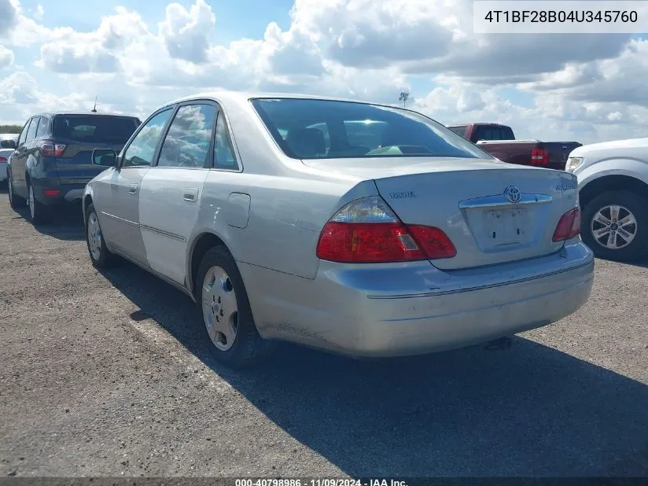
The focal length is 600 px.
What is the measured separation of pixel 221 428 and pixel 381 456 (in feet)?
2.56

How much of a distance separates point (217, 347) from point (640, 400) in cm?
236

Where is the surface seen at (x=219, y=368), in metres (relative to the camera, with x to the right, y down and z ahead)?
(-0.63, 0.75, 3.58)

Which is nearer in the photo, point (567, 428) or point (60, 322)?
point (567, 428)

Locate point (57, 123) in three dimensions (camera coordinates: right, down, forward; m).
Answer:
(-3.89, -1.75, 8.76)

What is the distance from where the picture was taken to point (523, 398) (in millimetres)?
3216

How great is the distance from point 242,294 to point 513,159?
327 inches

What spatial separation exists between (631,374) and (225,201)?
8.41ft

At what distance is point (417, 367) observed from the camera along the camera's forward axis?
11.8 feet

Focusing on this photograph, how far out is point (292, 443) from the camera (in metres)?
2.73

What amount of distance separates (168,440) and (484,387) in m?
1.72

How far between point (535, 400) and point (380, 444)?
0.99 meters

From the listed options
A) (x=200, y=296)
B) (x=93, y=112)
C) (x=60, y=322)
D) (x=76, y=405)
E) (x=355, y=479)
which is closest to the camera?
(x=355, y=479)

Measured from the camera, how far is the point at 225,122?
3.67m

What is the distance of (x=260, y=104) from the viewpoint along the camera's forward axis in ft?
12.0

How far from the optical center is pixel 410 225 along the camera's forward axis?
2655 millimetres

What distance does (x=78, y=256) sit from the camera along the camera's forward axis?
6814 mm

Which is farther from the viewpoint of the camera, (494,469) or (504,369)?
(504,369)

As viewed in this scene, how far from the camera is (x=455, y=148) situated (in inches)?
150

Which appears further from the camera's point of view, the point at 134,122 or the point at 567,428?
the point at 134,122

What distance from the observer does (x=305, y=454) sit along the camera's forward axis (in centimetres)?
264

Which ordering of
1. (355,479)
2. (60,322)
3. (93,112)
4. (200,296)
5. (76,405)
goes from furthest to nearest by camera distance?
(93,112), (60,322), (200,296), (76,405), (355,479)

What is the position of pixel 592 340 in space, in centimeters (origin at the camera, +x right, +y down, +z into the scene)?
(184, 67, 412)
